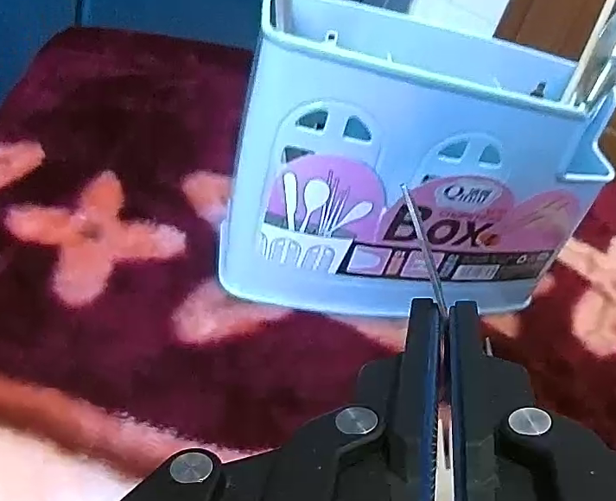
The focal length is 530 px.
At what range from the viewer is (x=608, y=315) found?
0.321 metres

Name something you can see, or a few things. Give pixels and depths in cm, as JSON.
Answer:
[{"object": "light blue utensil box", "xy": [412, 171], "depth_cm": 22.3}]

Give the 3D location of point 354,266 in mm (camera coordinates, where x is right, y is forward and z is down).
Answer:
(23, 263, 8)

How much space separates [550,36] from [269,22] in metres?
1.515

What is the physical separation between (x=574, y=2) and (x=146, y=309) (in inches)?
60.63

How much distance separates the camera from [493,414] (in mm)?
86

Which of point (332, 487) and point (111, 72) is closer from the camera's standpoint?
point (332, 487)

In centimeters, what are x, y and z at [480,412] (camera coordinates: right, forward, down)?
(2.9, 8.7, 2.9)

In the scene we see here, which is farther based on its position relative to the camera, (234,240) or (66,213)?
(66,213)

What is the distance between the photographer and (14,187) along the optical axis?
0.287 metres

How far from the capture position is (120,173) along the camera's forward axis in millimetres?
320

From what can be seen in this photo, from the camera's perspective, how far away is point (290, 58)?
0.190 metres

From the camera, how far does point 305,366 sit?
0.817 feet

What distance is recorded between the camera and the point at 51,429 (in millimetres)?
192

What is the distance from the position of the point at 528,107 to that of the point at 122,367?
8.22 inches

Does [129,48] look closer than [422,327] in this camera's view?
No

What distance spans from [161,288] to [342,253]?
0.095m

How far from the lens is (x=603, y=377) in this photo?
272 millimetres
